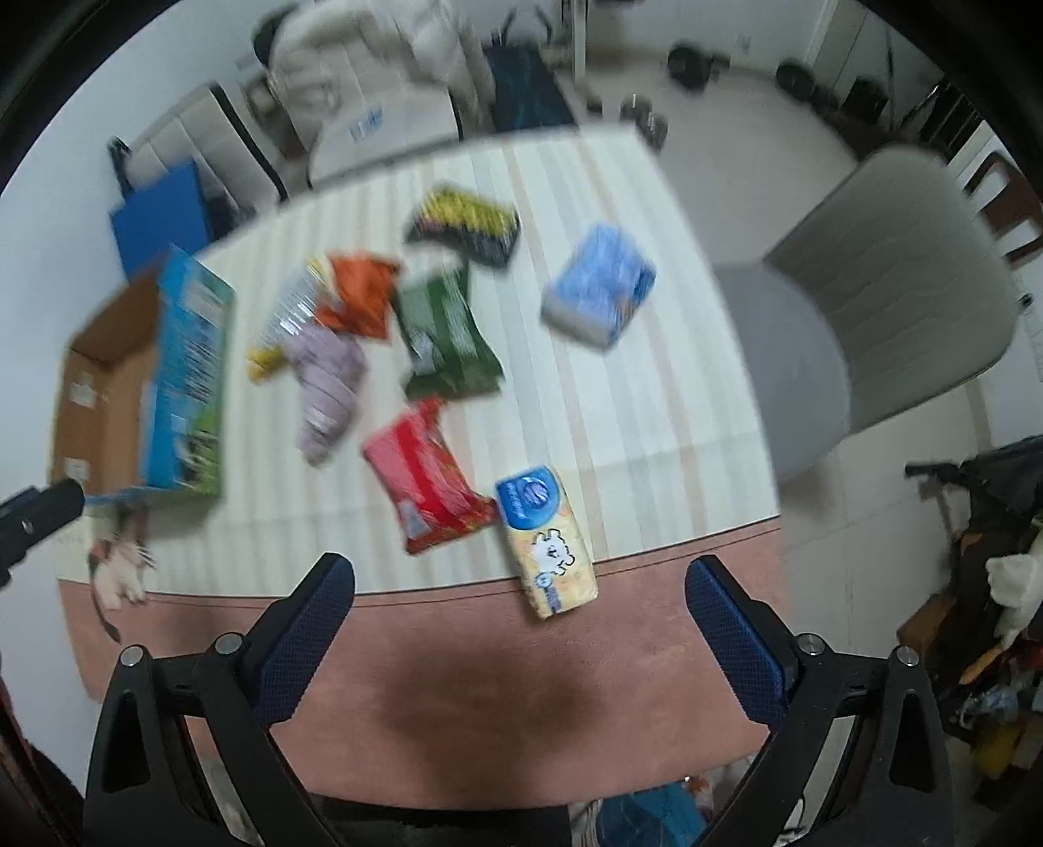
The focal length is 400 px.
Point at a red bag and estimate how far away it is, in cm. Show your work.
Location: (427, 483)
Opposite edges: (395, 419), (457, 539)
Size in the image = √((457 - 395)² + (539 - 419)²) = 135 px
Actual size ≈ 10.5 cm
Distance = focal length × actual size / size in the image = 400 × 10.5 / 135 = 31.1 cm
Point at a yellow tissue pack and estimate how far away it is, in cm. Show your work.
Location: (548, 541)
Opposite edges: (522, 472), (572, 610)
Size in the image = √((572 - 522)² + (610 - 472)²) = 147 px
Actual size ≈ 9.5 cm
Distance = focal length × actual size / size in the image = 400 × 9.5 / 147 = 25.9 cm
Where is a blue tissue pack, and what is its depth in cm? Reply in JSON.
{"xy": [600, 287], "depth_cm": 29.7}
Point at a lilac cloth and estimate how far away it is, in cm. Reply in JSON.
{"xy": [326, 385], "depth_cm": 31.2}
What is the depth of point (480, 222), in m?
0.327
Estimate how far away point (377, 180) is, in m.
0.379
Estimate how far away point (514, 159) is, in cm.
36.6
